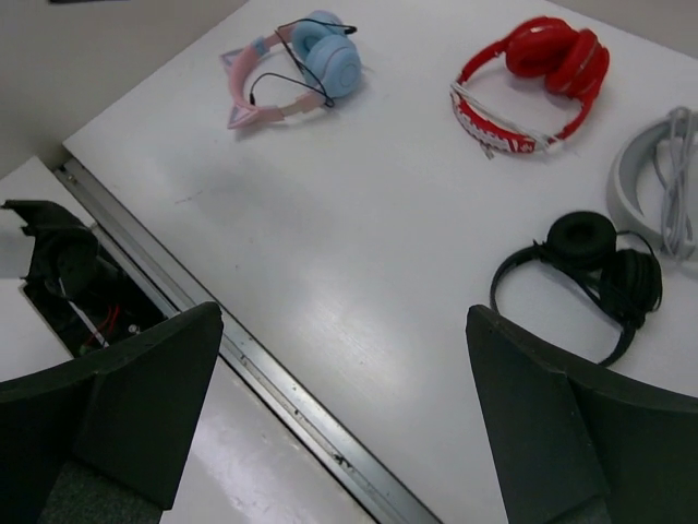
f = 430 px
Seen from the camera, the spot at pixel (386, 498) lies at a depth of 0.42 m.
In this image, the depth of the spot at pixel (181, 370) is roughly 0.12 m.
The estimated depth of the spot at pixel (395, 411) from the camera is 0.45 m.
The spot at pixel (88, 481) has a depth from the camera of 0.08 m.
